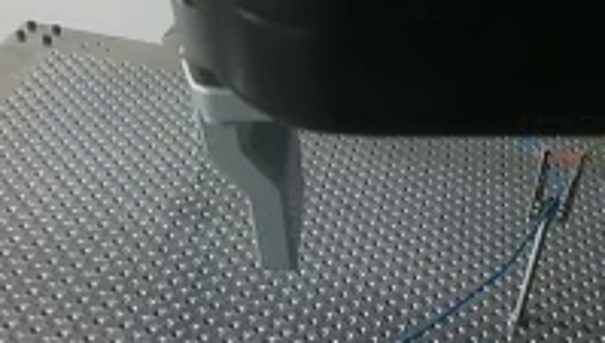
Is the slim post @ <524, 280> less than 16 inches out from the lens? (yes/no)
no
Is the point at <375, 256> less than 20 inches out from the lens? (yes/no)
no
Is the point at <77, 256> less than 62 inches out from the lens? (yes/no)
yes
Is the point at <563, 198> less than 20 inches out from the lens? (yes/no)
no
Is the point at <244, 229> less than 20 inches out from the lens? (yes/no)
no
Is the point at <168, 335> less than 55 inches out from the lens? (yes/no)
yes
Say which is more distant from the camera: the point at <396, 162> or the point at <384, 305>.
the point at <396, 162>
